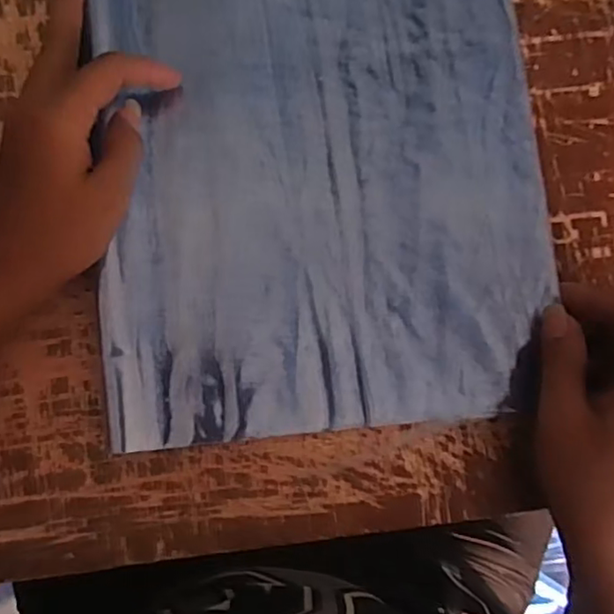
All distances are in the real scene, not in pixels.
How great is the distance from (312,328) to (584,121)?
8.88 inches

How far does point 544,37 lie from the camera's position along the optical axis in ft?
1.42

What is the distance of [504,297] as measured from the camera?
0.39 m

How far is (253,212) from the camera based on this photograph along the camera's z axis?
0.36 metres

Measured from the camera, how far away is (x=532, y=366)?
0.39 meters

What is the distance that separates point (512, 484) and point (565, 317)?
0.10 meters

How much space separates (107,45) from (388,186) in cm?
18.9

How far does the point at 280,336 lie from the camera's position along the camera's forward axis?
0.36 m

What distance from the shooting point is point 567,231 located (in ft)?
1.37

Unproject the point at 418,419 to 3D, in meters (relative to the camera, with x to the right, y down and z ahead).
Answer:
(0.062, 0.069, 0.371)

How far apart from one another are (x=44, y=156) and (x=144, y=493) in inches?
7.91

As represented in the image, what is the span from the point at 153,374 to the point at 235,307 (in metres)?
0.06

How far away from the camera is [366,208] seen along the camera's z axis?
381 millimetres

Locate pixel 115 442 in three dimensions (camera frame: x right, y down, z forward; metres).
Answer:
(-0.113, 0.080, 0.333)

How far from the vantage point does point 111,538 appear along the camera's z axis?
342 mm

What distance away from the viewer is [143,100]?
36.6cm

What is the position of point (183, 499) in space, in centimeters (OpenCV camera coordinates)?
(-7.7, 11.8, 35.2)

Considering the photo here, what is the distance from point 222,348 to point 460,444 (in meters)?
0.16
